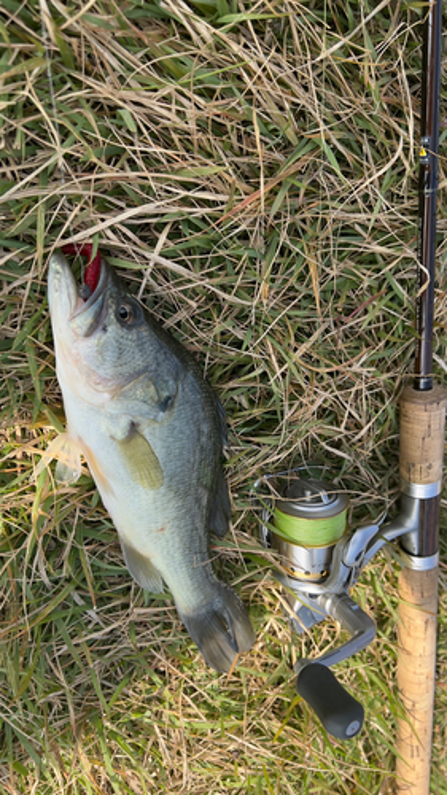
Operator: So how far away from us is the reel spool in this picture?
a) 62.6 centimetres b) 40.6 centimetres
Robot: b)
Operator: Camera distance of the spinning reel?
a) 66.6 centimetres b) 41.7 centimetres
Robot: b)
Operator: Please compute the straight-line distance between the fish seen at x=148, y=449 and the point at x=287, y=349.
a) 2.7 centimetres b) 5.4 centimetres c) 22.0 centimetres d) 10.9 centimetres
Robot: d)
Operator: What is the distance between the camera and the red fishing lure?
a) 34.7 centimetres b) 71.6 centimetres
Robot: a)
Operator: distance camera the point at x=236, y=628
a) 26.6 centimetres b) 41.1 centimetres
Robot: b)
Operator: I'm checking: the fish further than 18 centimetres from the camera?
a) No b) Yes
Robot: b)
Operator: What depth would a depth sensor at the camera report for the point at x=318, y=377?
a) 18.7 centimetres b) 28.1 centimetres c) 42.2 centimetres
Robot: c)
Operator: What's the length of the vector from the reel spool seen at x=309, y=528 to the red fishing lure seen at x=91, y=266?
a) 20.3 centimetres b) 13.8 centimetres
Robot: a)
